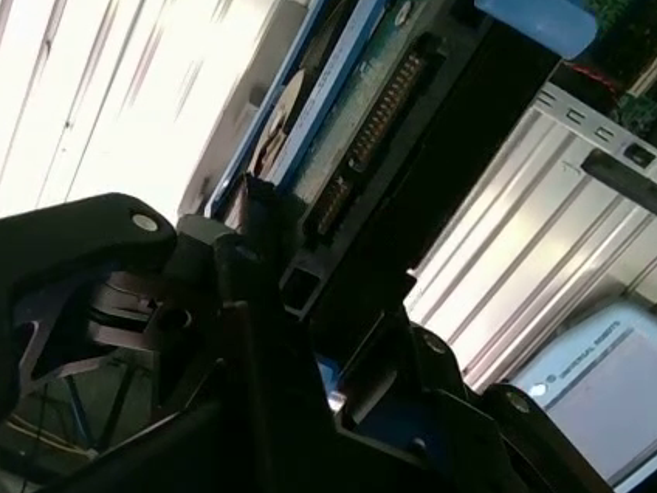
- What's the as-the-crow-flies distance from pixel <132, 490> to pixel <462, 399>? (in meters) Reply in plain English.
- Best guess: 0.069 m.
- quick q: pixel <41, 248> under 0.04 m from the cam?
- No.
- Camera distance of pixel <642, 90>? (in meters) Reply in plain English.
- Pixel <642, 90> sits about 0.532 m away.
- Determine whether pixel <82, 386> is positioned at a distance of less than 0.8 m from the camera.
- No.
